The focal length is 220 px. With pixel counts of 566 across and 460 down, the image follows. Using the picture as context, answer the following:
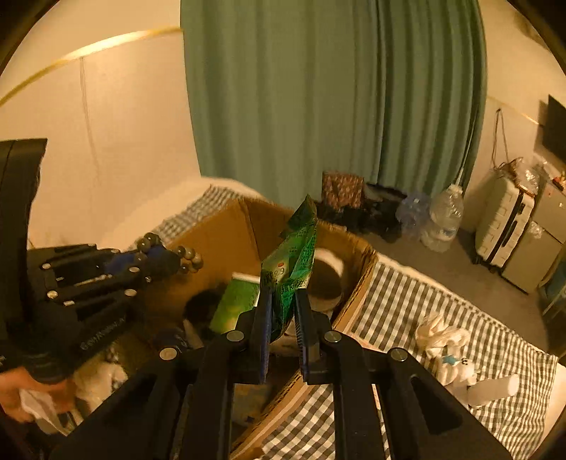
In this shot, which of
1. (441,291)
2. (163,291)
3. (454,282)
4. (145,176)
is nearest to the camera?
(163,291)

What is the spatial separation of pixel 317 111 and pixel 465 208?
140.9 centimetres

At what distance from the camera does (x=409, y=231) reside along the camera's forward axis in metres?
1.331

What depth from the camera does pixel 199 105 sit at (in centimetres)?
67.4

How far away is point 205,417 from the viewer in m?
0.040

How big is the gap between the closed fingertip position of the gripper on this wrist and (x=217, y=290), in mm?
252

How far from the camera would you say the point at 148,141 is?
0.507m

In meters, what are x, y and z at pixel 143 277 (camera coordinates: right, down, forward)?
(-0.093, 0.027, 0.123)

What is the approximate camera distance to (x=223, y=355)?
0.218 ft

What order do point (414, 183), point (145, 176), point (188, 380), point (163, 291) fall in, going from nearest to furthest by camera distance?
point (188, 380) < point (163, 291) < point (145, 176) < point (414, 183)

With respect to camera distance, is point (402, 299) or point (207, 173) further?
point (207, 173)

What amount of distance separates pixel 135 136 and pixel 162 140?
0.305ft

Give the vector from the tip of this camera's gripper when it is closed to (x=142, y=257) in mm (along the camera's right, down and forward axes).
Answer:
(-109, -21, 13)

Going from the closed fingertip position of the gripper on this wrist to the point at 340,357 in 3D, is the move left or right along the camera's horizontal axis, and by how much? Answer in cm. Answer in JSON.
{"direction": "right", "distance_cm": 1.9}

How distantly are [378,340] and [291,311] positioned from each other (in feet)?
0.796

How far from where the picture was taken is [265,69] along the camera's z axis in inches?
27.91

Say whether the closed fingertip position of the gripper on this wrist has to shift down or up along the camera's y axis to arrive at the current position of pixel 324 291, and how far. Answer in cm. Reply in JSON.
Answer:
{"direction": "down", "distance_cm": 3.3}

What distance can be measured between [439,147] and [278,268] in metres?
1.889

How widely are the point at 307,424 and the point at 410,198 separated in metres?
1.541

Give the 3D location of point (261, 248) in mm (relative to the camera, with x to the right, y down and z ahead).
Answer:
(-37, 19, 384)

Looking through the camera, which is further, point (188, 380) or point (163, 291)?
point (163, 291)

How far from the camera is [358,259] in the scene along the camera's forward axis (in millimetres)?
237

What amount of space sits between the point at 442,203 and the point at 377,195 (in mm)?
758

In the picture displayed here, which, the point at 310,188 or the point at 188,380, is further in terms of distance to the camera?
the point at 310,188

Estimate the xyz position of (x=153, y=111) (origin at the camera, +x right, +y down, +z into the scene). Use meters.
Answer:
(-0.377, -0.367, 0.474)

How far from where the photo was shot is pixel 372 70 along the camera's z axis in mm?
1246

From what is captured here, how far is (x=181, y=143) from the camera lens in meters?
0.595
